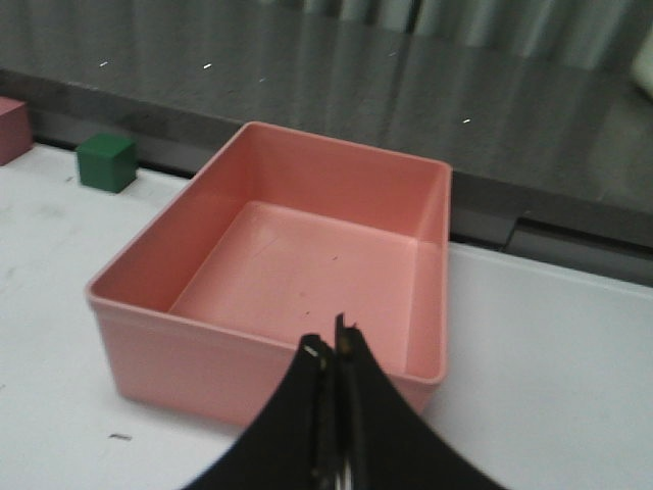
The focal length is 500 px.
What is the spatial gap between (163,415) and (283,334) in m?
0.120

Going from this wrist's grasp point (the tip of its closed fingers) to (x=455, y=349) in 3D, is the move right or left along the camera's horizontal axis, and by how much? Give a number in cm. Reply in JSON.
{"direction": "right", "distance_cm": 12.0}

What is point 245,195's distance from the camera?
1.981 feet

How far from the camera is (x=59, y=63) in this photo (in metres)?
0.651

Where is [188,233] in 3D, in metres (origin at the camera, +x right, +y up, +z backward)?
(-0.125, 0.000, -0.466)

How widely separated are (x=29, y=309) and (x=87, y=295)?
15.7cm

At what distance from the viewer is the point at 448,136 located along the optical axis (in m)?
0.646

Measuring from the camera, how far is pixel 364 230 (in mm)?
605

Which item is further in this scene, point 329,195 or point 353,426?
point 329,195

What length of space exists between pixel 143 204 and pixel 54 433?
296 mm

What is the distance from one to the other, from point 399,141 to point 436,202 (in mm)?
108

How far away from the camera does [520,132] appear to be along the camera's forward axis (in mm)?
696

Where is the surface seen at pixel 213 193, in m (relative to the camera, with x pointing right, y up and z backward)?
(-0.110, 0.040, -0.506)

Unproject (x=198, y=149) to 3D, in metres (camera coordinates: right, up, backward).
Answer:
(-0.155, 0.103, -0.623)

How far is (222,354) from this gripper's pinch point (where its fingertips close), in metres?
0.227

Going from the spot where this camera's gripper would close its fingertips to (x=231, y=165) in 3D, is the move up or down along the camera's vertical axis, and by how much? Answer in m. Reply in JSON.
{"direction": "up", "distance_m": 0.104}

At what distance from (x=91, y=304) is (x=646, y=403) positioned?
1.513 feet

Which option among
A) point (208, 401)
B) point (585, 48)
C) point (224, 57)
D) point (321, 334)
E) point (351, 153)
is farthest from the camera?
point (585, 48)

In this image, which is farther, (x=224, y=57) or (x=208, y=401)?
(x=224, y=57)

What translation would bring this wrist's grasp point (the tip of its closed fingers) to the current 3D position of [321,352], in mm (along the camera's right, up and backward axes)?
(-3, 8, 17)

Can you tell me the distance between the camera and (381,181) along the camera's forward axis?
1.884ft

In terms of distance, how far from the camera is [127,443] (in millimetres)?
354

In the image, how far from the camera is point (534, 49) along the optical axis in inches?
41.21

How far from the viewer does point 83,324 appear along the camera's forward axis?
436 mm

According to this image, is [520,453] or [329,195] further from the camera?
[329,195]

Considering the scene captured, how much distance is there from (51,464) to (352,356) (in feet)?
1.069

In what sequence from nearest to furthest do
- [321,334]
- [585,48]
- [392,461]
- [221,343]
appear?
1. [392,461]
2. [221,343]
3. [321,334]
4. [585,48]
